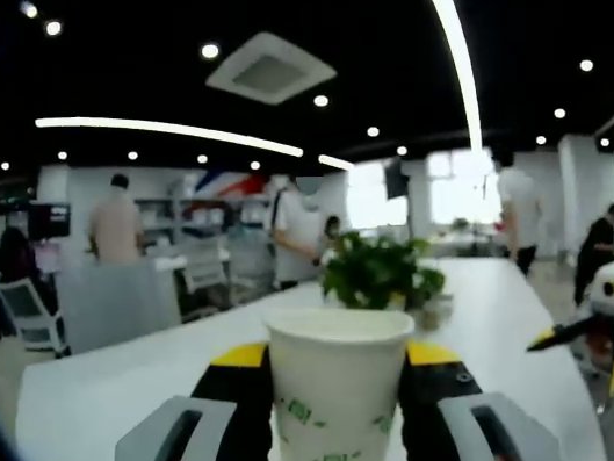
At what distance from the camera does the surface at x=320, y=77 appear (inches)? The depth of the surface at x=320, y=77 is 81.6 inches.
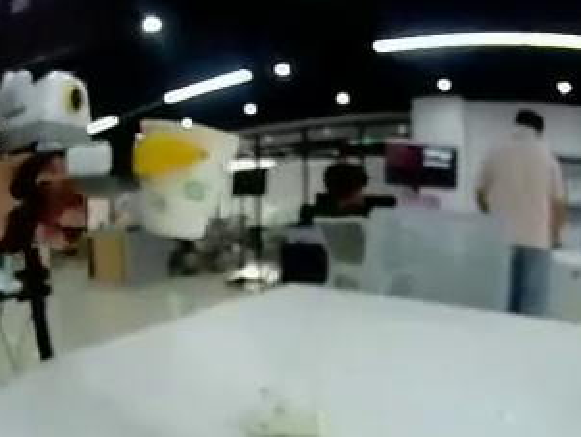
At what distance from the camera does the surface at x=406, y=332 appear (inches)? The depth of the surface at x=406, y=332 is 32.1 inches.
